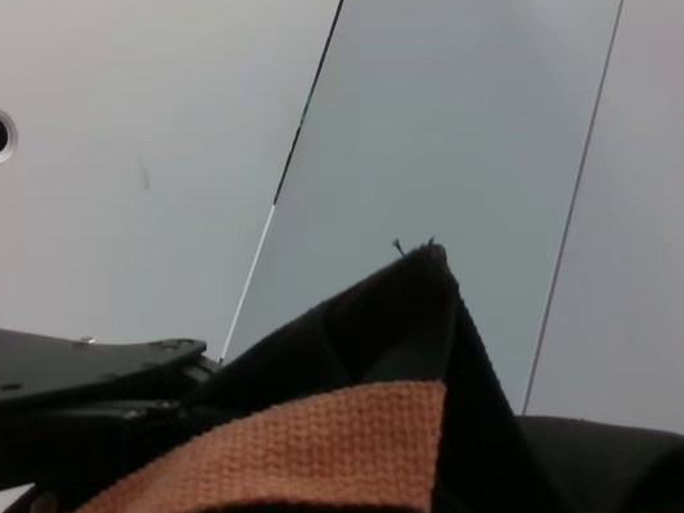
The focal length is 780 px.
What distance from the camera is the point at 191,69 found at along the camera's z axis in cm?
84.7

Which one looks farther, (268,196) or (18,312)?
(268,196)

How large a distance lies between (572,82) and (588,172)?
0.092m

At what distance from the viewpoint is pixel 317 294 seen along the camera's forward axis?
0.835 meters

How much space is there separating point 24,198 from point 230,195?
225mm

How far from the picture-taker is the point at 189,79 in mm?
845

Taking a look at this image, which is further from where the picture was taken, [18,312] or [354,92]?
[354,92]

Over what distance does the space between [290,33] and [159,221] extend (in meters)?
0.278

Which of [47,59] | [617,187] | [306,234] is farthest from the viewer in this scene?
[306,234]

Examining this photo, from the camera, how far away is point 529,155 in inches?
27.46

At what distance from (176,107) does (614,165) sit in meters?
0.452

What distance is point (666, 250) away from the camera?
1.901ft

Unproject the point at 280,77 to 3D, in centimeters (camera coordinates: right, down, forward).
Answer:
(-7.2, -21.0, 92.4)

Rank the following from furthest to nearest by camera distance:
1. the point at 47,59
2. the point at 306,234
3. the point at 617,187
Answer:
the point at 306,234
the point at 47,59
the point at 617,187

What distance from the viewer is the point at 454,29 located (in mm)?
820

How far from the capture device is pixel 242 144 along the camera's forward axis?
2.939ft

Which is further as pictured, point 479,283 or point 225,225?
point 225,225

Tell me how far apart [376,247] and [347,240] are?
45 millimetres

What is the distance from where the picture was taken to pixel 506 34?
0.765 meters

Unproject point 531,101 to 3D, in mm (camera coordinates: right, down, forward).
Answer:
(173, -142, 718)

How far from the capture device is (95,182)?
78.3 centimetres

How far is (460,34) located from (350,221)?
0.737ft

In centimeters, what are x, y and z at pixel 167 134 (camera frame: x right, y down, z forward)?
(-18.2, -12.8, 83.2)
